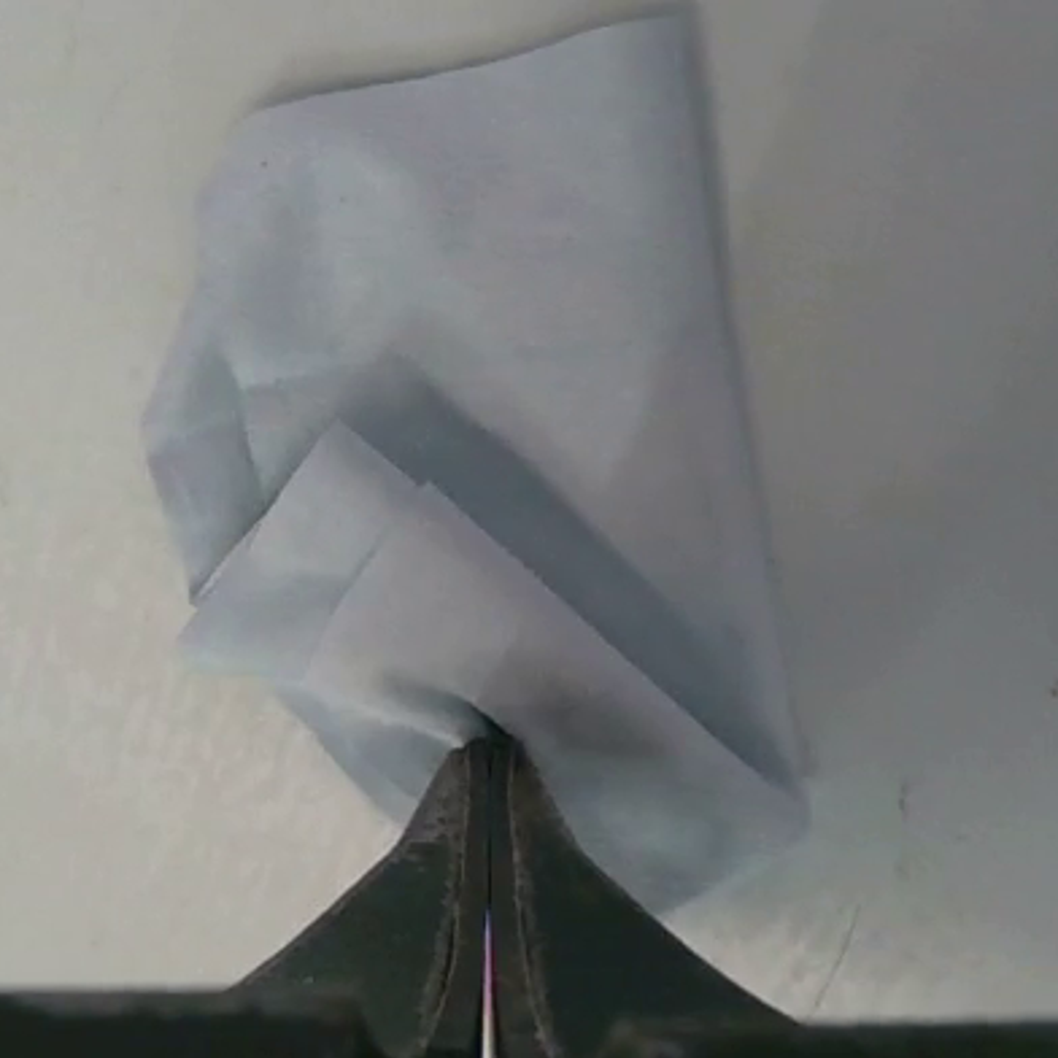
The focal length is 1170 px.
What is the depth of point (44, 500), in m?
0.16
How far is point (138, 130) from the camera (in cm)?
14.1
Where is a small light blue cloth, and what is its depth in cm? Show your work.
Location: (454, 457)
Edges: (174, 534), (748, 449)
Size in the image = √((748 - 174)² + (534 - 449)²) = 580 px
True size ≈ 7.4 cm
Distance from the camera = focal length · true size / size in the image = 1170 · 7.4 / 580 = 14.9 cm
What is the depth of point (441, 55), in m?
0.13
